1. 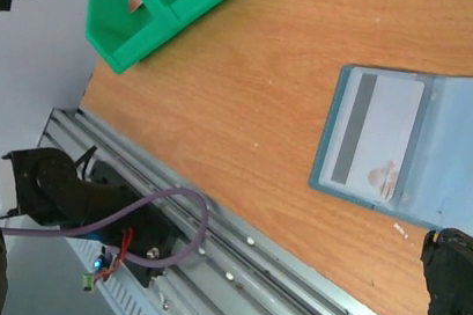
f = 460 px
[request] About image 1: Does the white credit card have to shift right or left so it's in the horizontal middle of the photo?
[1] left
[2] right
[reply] [1] left
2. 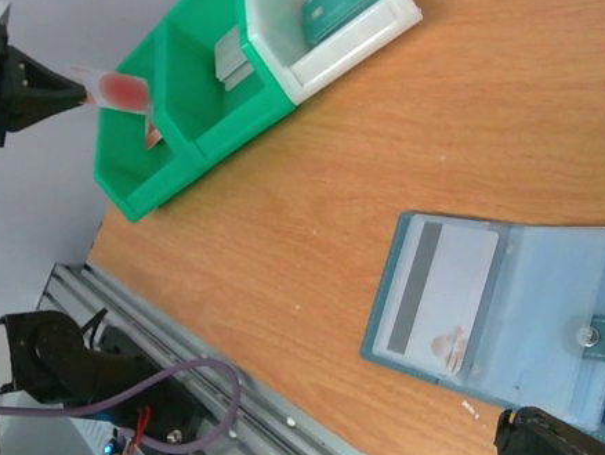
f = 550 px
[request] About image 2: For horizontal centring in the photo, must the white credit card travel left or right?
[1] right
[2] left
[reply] [2] left
